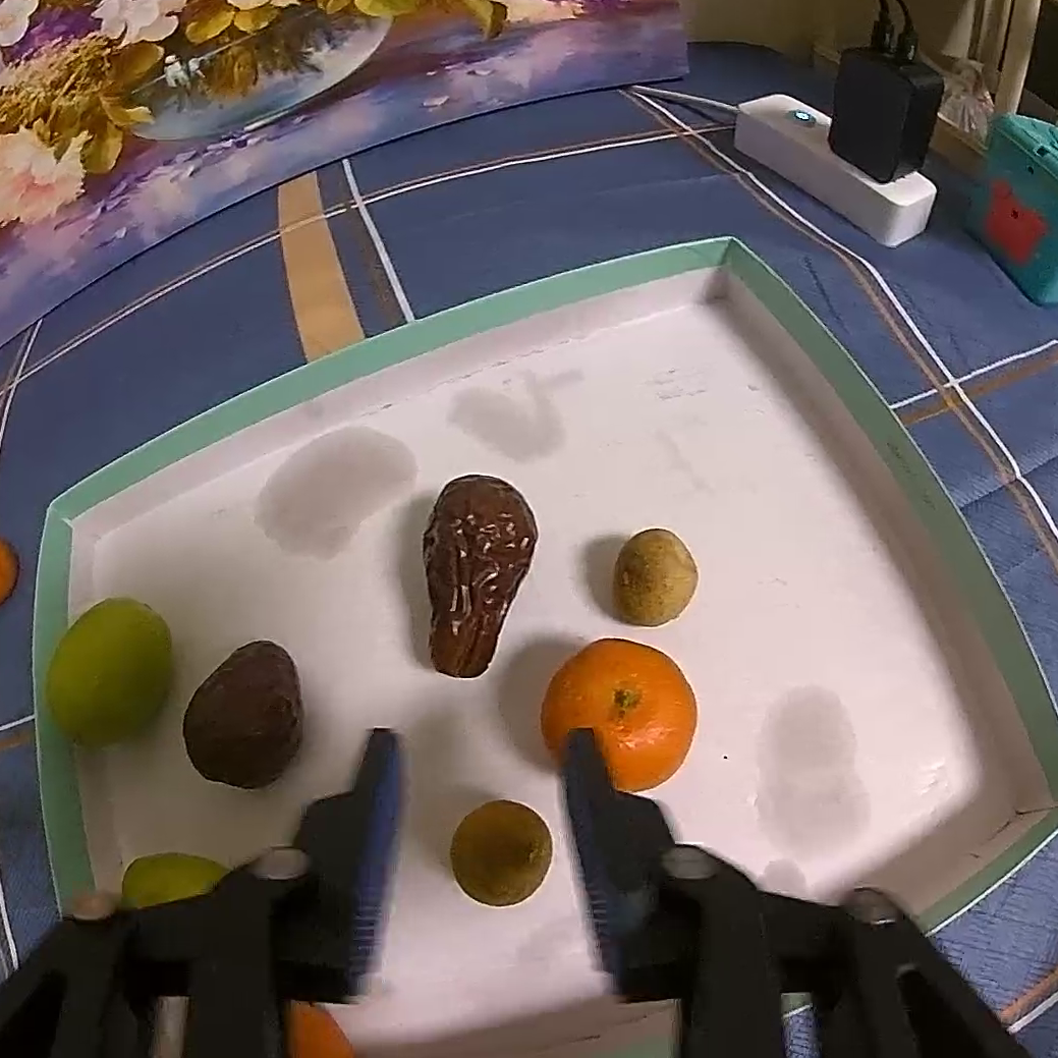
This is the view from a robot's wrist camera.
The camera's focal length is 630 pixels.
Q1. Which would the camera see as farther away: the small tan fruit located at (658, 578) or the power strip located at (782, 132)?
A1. The power strip is further.

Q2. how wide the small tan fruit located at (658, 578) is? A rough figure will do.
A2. Just about 2 cm.

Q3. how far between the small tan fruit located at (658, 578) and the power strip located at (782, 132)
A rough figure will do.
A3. It's about 27 cm.

